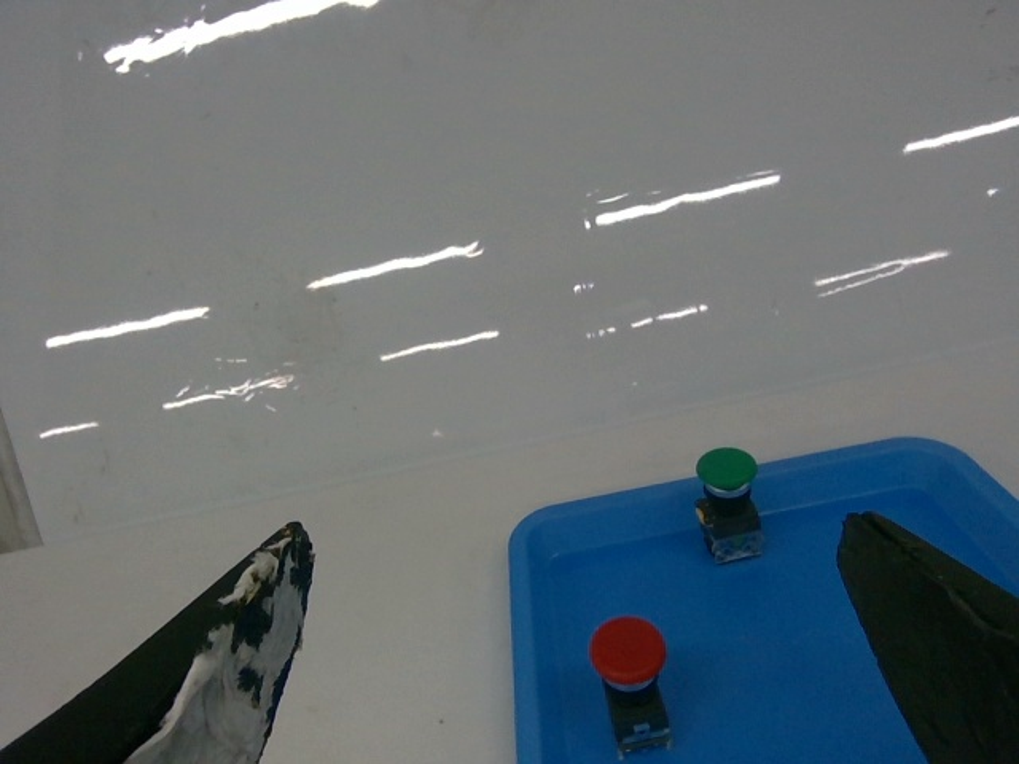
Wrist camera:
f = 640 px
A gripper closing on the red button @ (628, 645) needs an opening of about 3.7 cm.
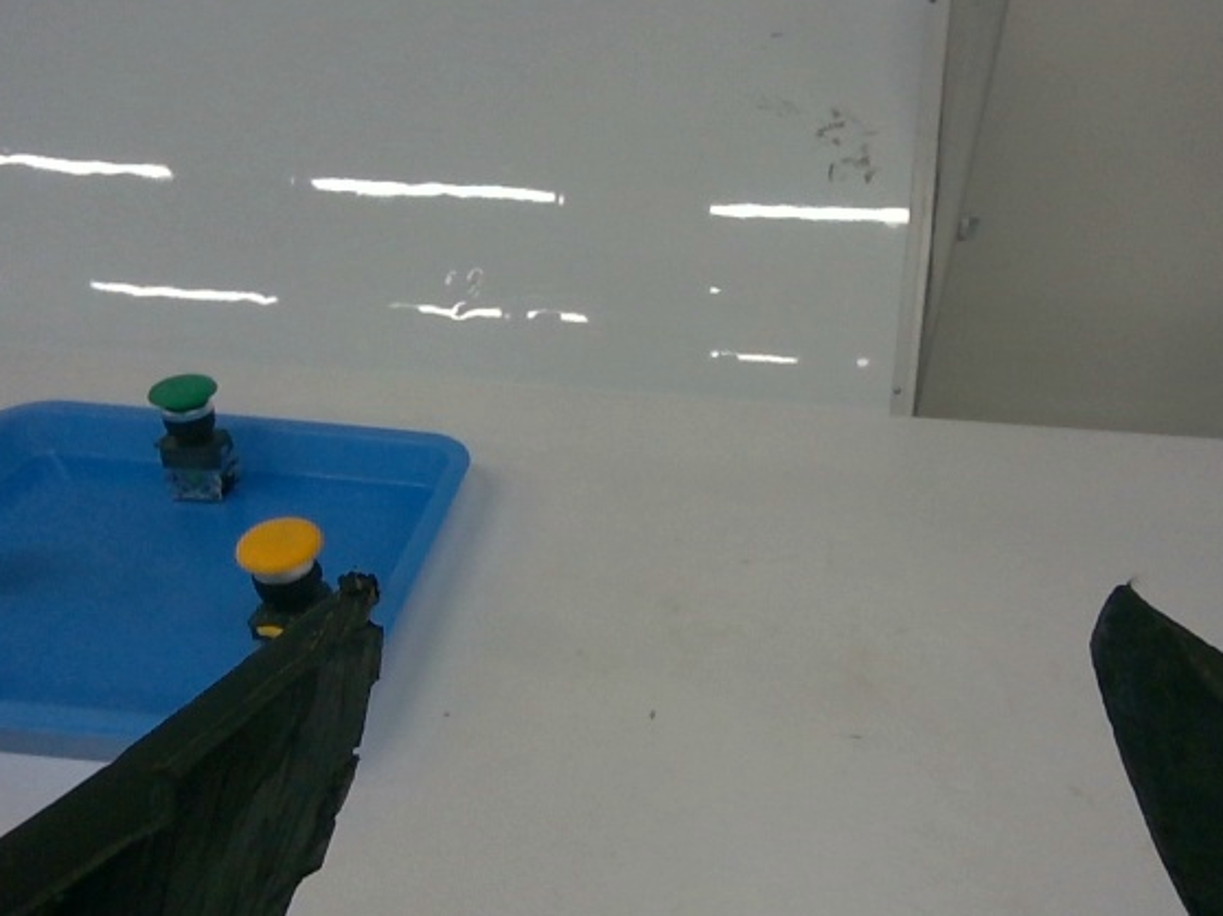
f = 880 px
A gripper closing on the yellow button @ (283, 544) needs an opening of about 3.8 cm.
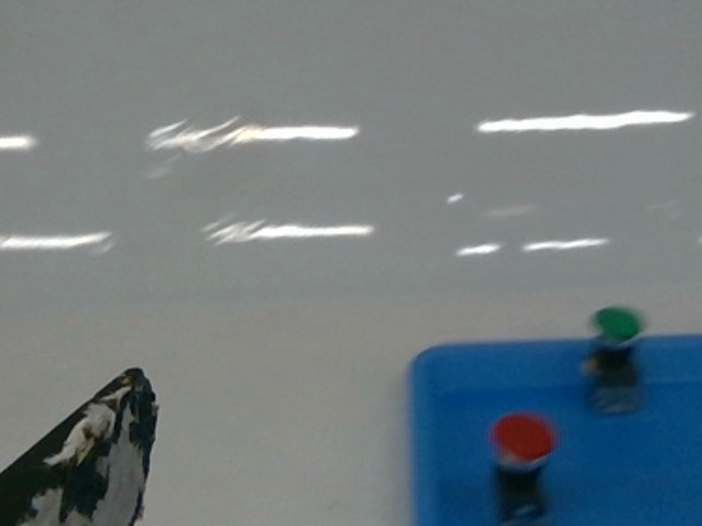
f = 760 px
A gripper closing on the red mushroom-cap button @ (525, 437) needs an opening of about 3.6 cm.
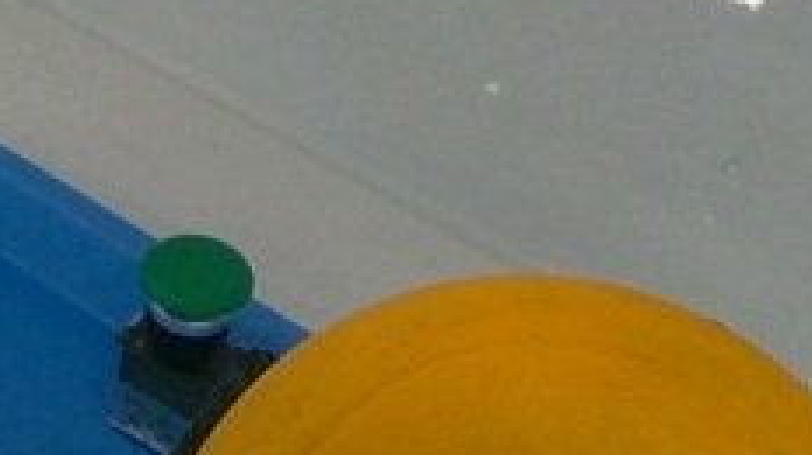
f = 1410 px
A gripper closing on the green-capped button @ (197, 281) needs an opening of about 3.6 cm.
